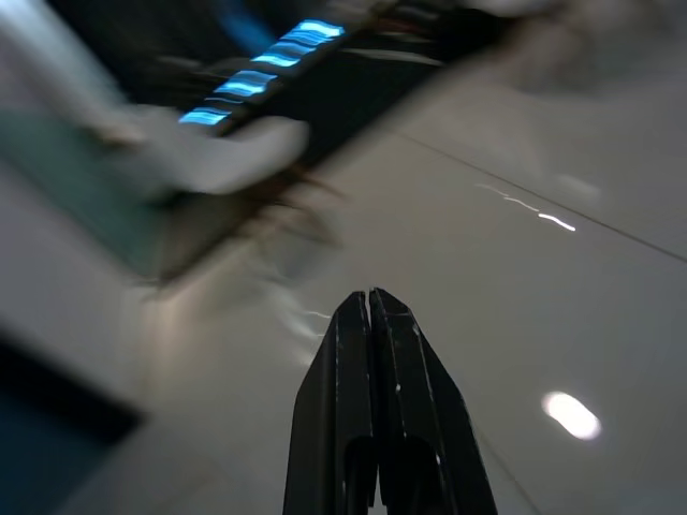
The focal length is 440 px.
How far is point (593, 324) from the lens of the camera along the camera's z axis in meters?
0.91

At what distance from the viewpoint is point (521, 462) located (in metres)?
0.83

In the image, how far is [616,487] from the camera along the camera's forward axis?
2.525 ft

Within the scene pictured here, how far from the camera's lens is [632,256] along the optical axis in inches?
37.71

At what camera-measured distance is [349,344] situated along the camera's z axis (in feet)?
0.28

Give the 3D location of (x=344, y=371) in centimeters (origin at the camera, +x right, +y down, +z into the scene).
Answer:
(0.0, 2.0, 7.8)

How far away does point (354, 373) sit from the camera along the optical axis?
3.03 inches

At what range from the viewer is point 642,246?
37.89 inches

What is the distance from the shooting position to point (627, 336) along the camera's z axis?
87.0 cm

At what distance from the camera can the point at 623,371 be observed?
0.84 meters
